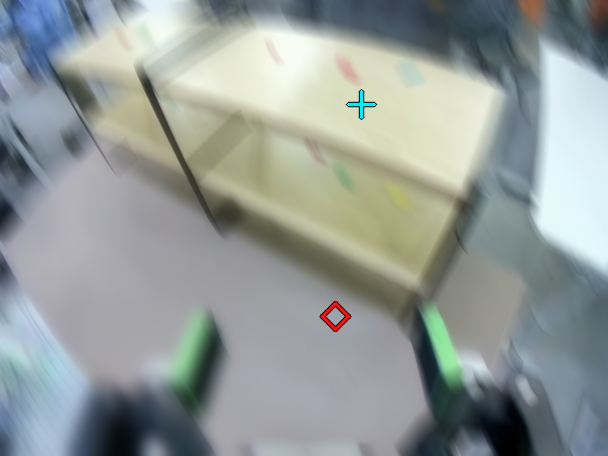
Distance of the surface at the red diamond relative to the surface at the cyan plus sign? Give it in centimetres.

35cm

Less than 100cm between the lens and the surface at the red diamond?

yes

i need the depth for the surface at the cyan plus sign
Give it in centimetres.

I'd estimate 32cm.

